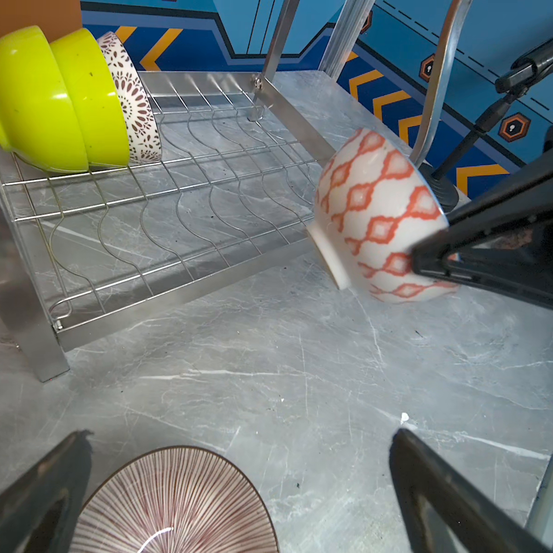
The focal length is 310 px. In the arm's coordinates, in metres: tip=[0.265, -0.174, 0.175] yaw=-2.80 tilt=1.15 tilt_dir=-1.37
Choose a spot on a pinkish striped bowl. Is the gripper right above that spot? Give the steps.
Pinkish striped bowl: at (177, 502)
Spot straight below the gripper: (184, 489)
Offset right in the image: about -0.002 m
Offset up in the image: about -0.007 m
Image right, in the arm's axes = (cos(yaw), sin(yaw)) = (cos(-2.80), sin(-2.80)) = (-0.942, -0.335)
Image up, in the arm's axes = (-sin(yaw), cos(yaw)) = (0.335, -0.942)
Move = offset right * image right + offset up * image up = -0.002 * (-0.942, -0.335) + (-0.007) * (0.335, -0.942) = (0.000, 0.007) m
Goal = tip + move = (0.265, -0.174) + (0.000, 0.007) = (0.265, -0.167) m
Length of the move = sqrt(0.000^2 + 0.007^2) = 0.007 m
Lined up (within 0.02 m)? 0.007 < 0.02, so yes
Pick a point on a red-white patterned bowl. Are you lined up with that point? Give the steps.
Red-white patterned bowl: at (379, 215)
Spot straight below the gripper: (184, 489)
Offset right in the image: about 0.073 m
Offset up in the image: about 0.104 m
Image right, in the arm's axes = (cos(yaw), sin(yaw)) = (cos(-2.80), sin(-2.80)) = (-0.942, -0.335)
Image up, in the arm's axes = (-sin(yaw), cos(yaw)) = (0.335, -0.942)
Move = offset right * image right + offset up * image up = 0.073 * (-0.942, -0.335) + 0.104 * (0.335, -0.942) = (-0.034, -0.122) m
Goal = tip + move = (0.265, -0.174) + (-0.034, -0.122) = (0.231, -0.296) m
Length of the move = sqrt((-0.034)^2 + (-0.122)^2) = 0.127 m
Lined up (within 0.02 m)? 0.127 >= 0.02, so no
